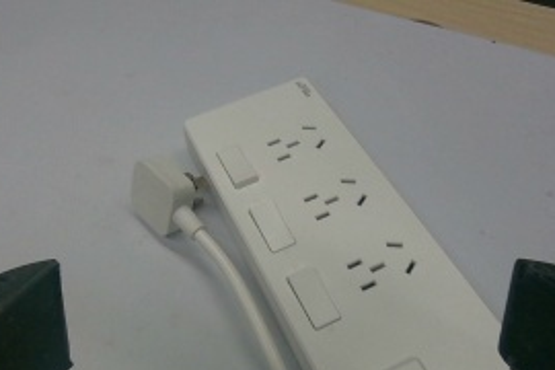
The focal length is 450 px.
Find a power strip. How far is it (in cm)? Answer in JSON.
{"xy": [389, 325], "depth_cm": 20.2}
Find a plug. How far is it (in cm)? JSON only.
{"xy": [165, 188], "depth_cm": 23.5}
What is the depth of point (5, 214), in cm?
27.7
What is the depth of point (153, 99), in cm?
31.8
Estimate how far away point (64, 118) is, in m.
0.314
